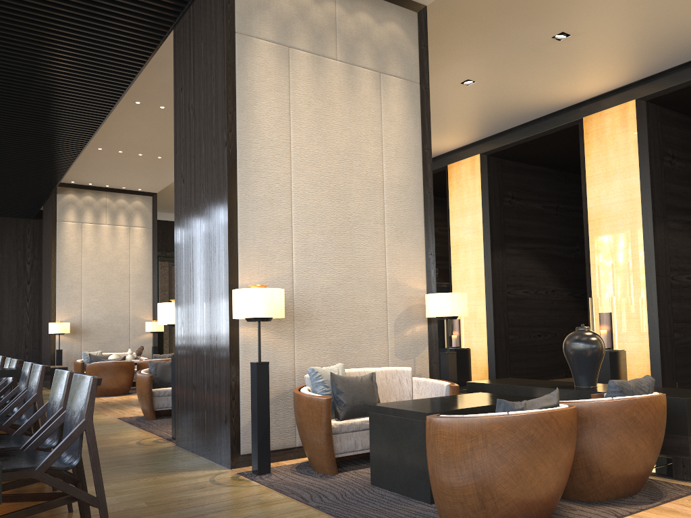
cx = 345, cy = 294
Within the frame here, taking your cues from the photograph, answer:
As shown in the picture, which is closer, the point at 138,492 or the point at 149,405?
the point at 138,492

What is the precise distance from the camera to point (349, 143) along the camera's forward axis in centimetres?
527

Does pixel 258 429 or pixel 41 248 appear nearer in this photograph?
pixel 258 429

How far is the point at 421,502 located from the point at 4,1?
5342 mm

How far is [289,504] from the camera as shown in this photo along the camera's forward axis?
3490 millimetres

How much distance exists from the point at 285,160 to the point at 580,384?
295 cm

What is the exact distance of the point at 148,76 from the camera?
24.0 ft

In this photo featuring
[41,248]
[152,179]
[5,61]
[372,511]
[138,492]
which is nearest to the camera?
[372,511]

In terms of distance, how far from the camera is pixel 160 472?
4386 millimetres

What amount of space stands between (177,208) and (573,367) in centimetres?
371

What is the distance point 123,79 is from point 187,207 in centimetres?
251

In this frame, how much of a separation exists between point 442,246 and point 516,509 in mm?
11474

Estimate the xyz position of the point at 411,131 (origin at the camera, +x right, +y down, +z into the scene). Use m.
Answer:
(0.63, -1.55, 5.69)

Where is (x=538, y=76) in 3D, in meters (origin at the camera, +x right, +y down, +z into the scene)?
(2.61, -2.95, 8.09)

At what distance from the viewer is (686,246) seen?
8.72 m

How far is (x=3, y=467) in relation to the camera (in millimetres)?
2486

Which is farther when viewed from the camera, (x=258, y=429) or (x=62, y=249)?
(x=62, y=249)

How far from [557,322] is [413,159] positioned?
709cm

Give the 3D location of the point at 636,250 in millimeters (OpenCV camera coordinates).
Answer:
(4074, -615, 8378)

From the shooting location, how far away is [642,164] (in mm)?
8335

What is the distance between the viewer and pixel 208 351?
4.84 meters

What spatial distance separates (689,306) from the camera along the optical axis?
28.4ft

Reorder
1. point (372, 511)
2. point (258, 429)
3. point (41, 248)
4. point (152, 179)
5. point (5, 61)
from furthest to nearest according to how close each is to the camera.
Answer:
point (41, 248) > point (152, 179) > point (5, 61) > point (258, 429) > point (372, 511)
